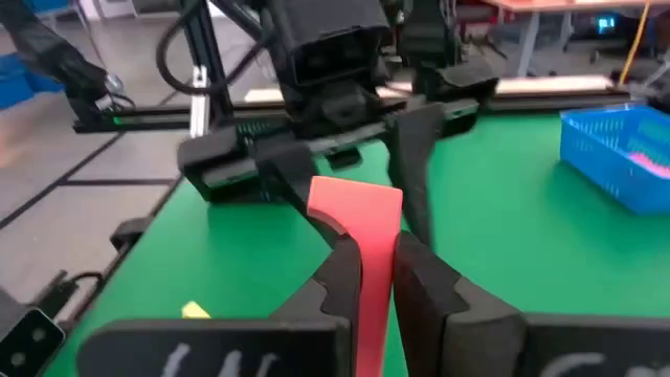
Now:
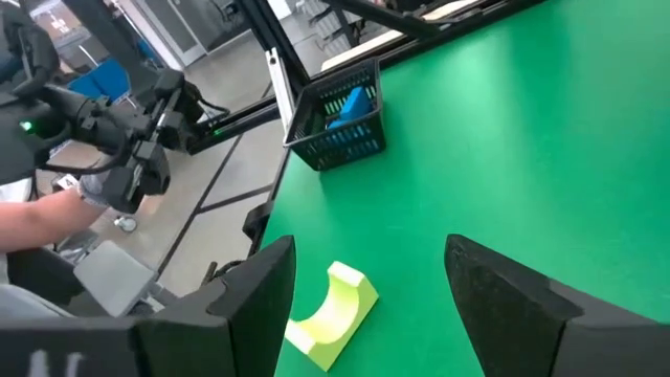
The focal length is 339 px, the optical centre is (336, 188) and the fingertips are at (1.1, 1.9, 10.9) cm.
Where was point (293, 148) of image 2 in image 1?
[188, 176]
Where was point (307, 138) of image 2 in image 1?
[207, 172]
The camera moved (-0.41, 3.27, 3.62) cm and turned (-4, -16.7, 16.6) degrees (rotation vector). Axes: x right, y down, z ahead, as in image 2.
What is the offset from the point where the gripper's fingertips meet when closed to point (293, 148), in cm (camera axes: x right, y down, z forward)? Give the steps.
Match in image 1: (188, 176)
Lens distortion: small
Corrected for the turn = (188, 176) rotated by (4, 16.7, -16.6) degrees = (293, 180)
Shift in y = 180 - 148 = 32 px
Pixels from centre = 180 - 188 = -8 px
Depth = (focal length * move down - pixels from centre * move ahead) / shift = (339 * 3.27 - (-8) * 3.62) / 32 = (1108.53 - (-28.96)) / 32 = 1137.49 / 32 = 35.5 cm
Right of the camera = (x - centre x) * depth / focal length = (293 - 336) * 35.5 / 339 = -4.5 cm
Down from the camera = (y - centre y) * depth / focal length = (148 - 188) * 35.5 / 339 = -4.2 cm
Offset = (right, down, depth) - fingertips = (-4.5, -4.2, 35.5) - (1.1, 1.9, 10.9) = (-5.6, -6.1, 24.6) cm
Between the fingers? no
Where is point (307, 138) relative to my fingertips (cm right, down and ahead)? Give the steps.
Match in image 1: (207, 172)
Lens distortion: small
Corrected for the turn = (207, 172) rotated by (4, 16.7, -16.6) degrees = (308, 172)
Shift in y = 172 - 138 = 34 px
Pixels from centre = 172 - 188 = -16 px
Depth = (focal length * move down - pixels from centre * move ahead) / shift = (339 * 3.27 - (-16) * 3.62) / 34 = (1108.53 - (-57.92)) / 34 = 1166.45 / 34 = 34.3 cm
Right of the camera = (x - centre x) * depth / focal length = (307 - 336) * 34.3 / 339 = -2.9 cm
Down from the camera = (y - centre y) * depth / focal length = (138 - 188) * 34.3 / 339 = -5.1 cm
Offset = (right, down, depth) - fingertips = (-2.9, -5.1, 34.3) - (1.1, 1.9, 10.9) = (-4.0, -7.0, 23.4) cm
Between the fingers? no
